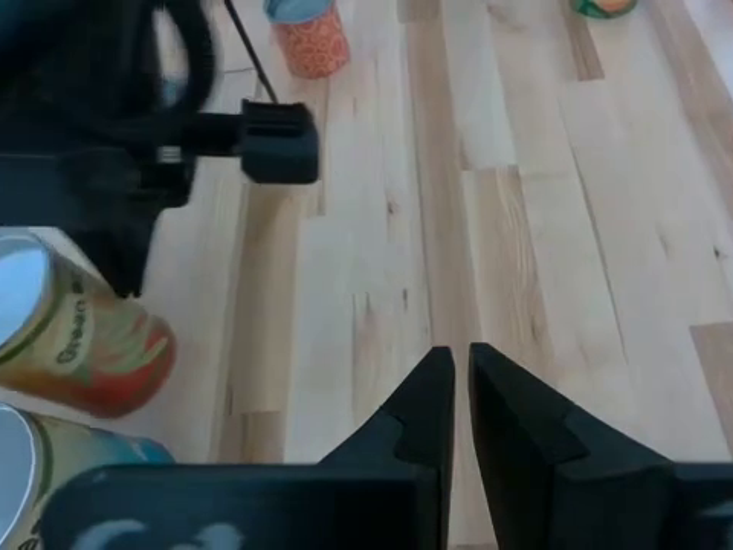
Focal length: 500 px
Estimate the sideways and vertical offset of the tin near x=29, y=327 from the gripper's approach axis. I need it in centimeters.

left by 17.8 centimeters / down by 3.7 centimeters

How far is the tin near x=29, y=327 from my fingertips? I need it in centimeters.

roughly 20.6 centimeters

